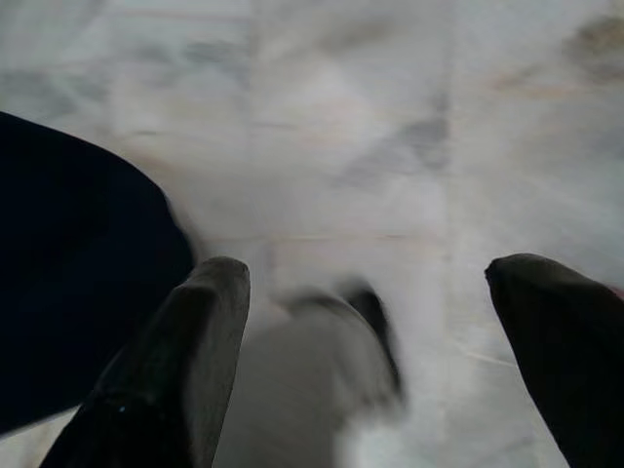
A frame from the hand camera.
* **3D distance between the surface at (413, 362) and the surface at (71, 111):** 33.9 in
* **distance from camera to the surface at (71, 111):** 33.6 in
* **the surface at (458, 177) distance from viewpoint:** 23.9 in
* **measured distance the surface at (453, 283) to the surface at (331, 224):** 8.2 in
